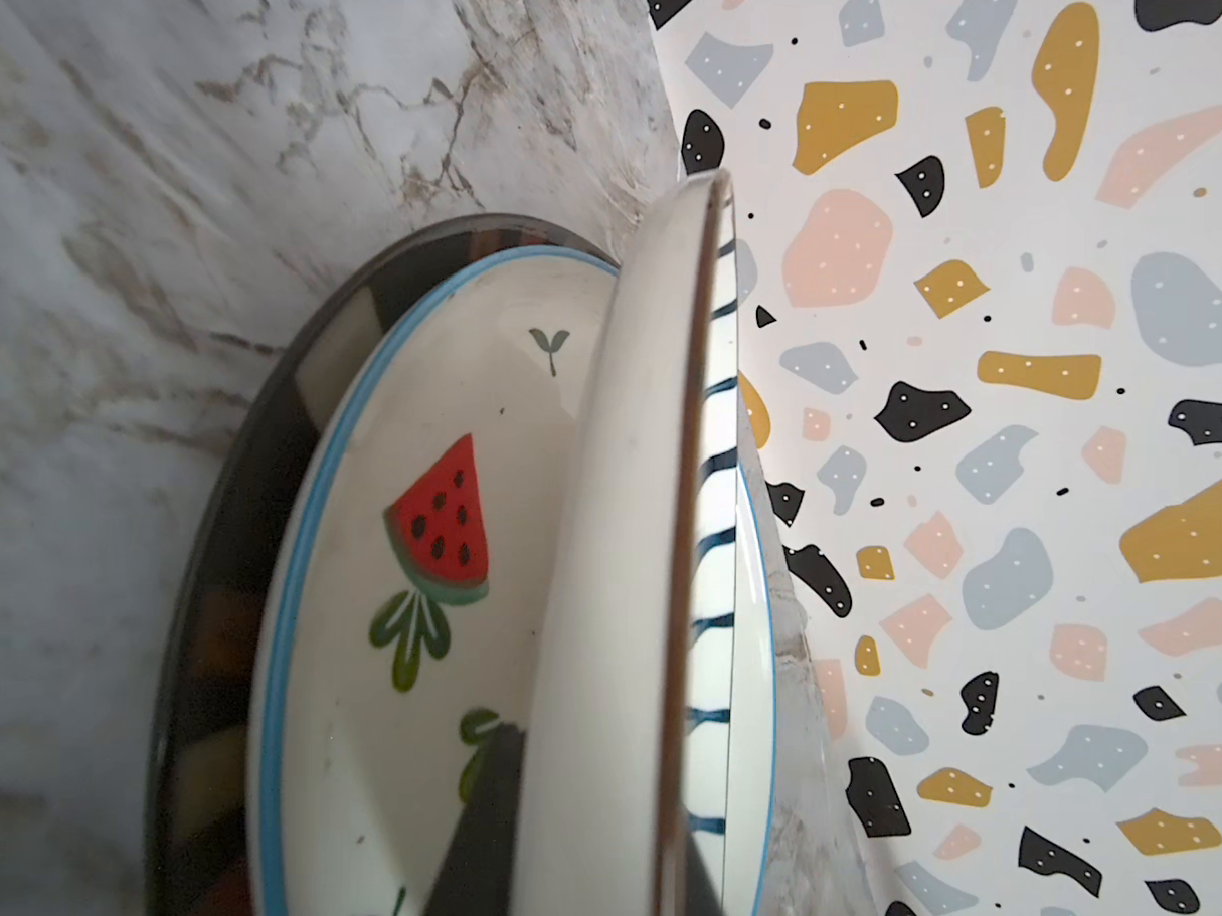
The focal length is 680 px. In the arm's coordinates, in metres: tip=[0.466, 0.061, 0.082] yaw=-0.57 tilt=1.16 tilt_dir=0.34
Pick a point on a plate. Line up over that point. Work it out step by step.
Plate: at (417, 549)
Where the gripper would land: (263, 737)
Gap right in the picture ≈ 0.012 m
Gap up in the picture ≈ 0.033 m
Picture right, in the arm's axes = (cos(yaw), sin(yaw)) = (cos(-0.57), sin(-0.57)) = (0.842, -0.540)
Picture up, in the arm's axes = (-sin(yaw), cos(yaw)) = (0.540, 0.842)
Move = gap right × picture right + gap up × picture up = 0.012 × (0.842, -0.540) + 0.033 × (0.540, 0.842) = (0.028, 0.021) m
Target = tip + move = (0.466, 0.061) + (0.028, 0.021) = (0.494, 0.082) m
Distance to move = √(0.028² + 0.021²) = 0.035 m
Lined up to begin with (within 0.02 m)? 0.035 ≥ 0.02, so no
